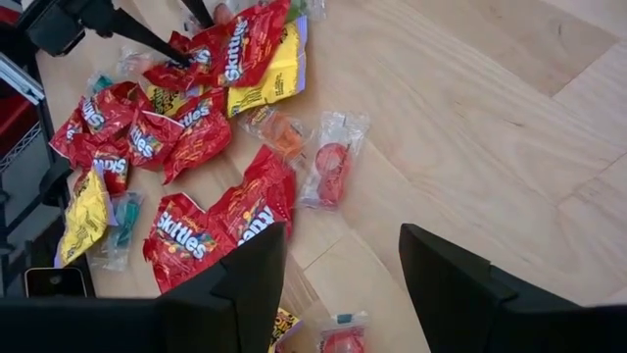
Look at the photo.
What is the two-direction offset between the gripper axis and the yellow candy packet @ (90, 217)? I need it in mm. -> left by 214 millimeters, down by 77 millimeters
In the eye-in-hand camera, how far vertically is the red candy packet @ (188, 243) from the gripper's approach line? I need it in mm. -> down by 80 millimeters
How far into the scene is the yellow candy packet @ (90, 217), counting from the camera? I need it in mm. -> approx. 286 millimeters
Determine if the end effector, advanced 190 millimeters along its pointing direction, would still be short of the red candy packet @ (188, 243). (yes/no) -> no
